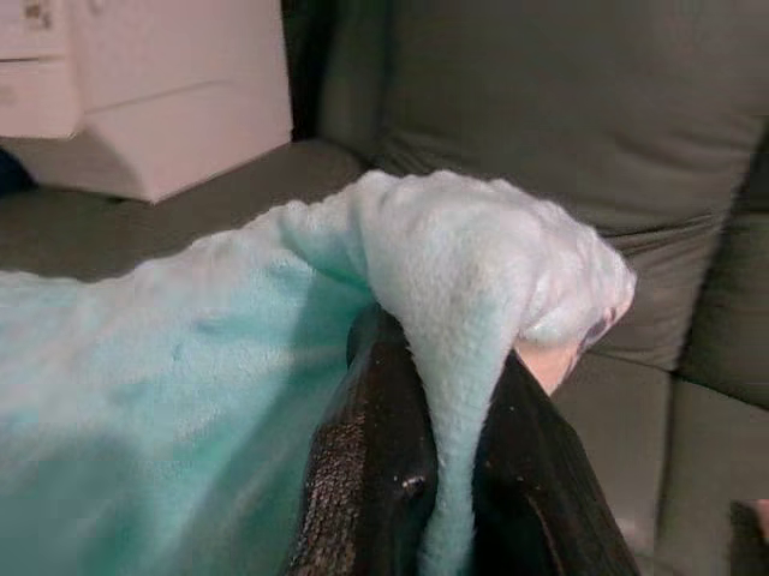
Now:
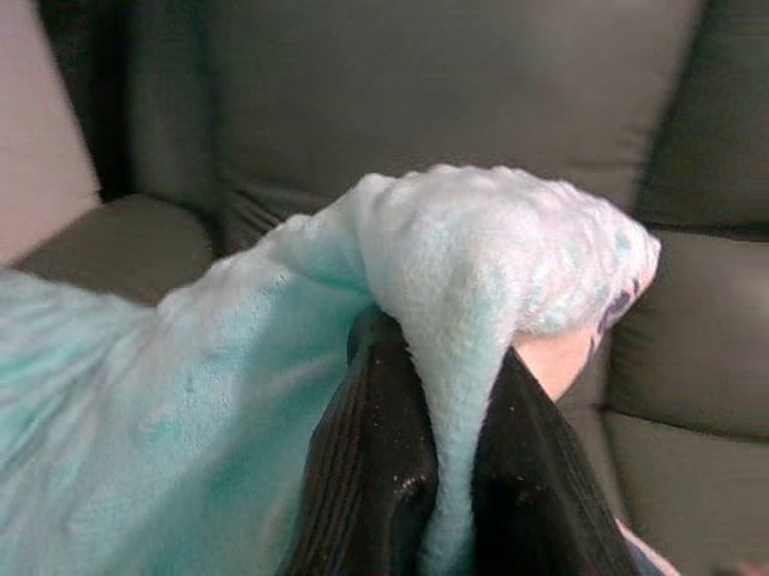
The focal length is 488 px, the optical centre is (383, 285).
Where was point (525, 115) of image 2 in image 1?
[636, 89]
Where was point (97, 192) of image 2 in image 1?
[290, 132]
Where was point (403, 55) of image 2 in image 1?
[537, 33]
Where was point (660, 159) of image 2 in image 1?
out of view
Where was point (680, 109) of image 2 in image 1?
out of view
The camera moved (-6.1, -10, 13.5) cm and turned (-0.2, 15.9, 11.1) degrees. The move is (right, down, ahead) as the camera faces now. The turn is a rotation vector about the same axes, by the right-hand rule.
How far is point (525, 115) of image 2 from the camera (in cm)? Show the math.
In image 1: (636, 89)
Lens distortion: small
Corrected for the turn = (636, 89) rotated by (0.2, -15.9, -11.1) degrees = (446, 75)
Parallax in x = 446 − 525 = -79 px
Pixels from centre = 446 − 383 = 63 px
Depth = (focal length × move right − pixels from centre × move ahead) ÷ parallax = (488 × (-6.1) − 63 × 13.5) ÷ (-79) = (-2976.8 − 850.5) ÷ (-79) = -3827.3 ÷ (-79) = 48.4 cm
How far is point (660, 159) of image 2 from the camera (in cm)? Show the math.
In image 1: out of view, so can't triangulate
Estimated depth ≈ 55.5 cm
